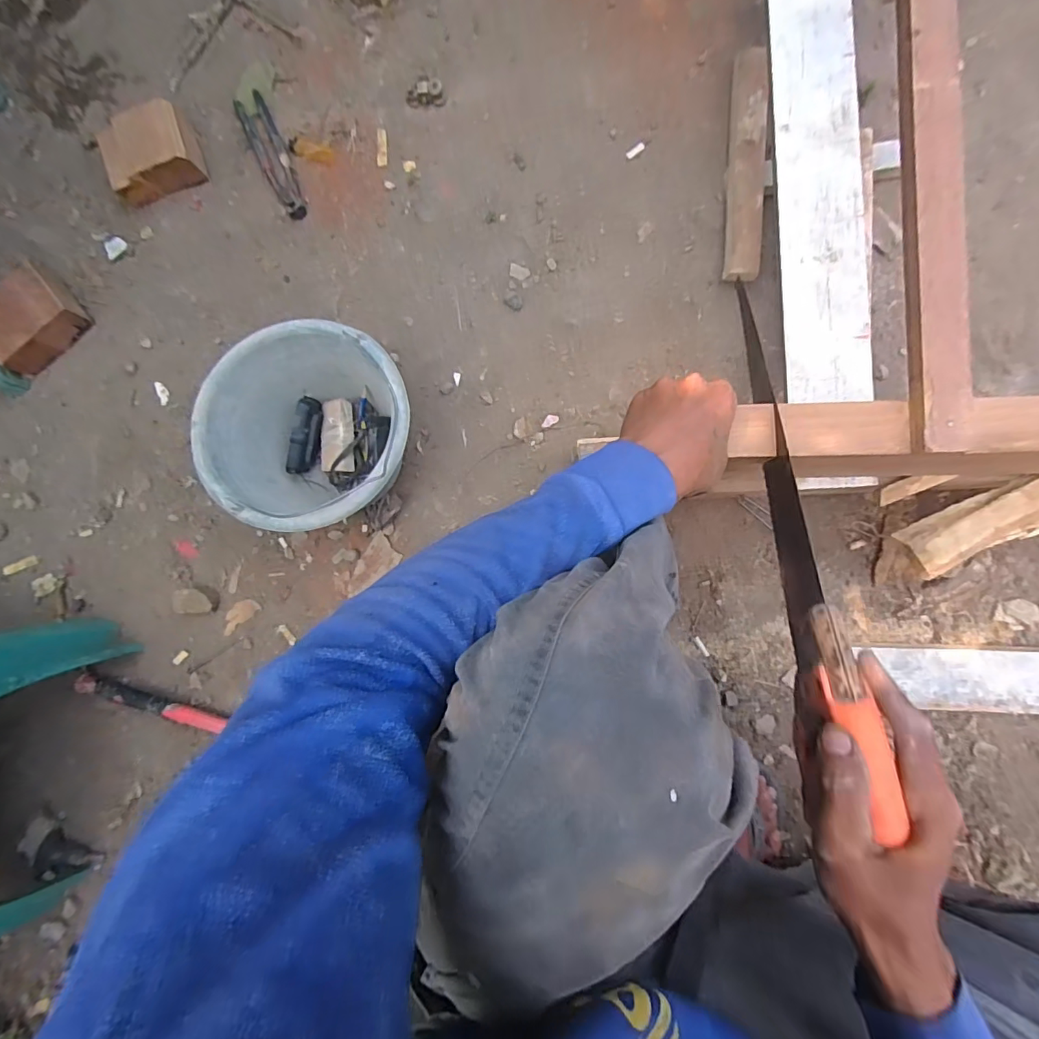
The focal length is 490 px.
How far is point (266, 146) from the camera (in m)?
0.757
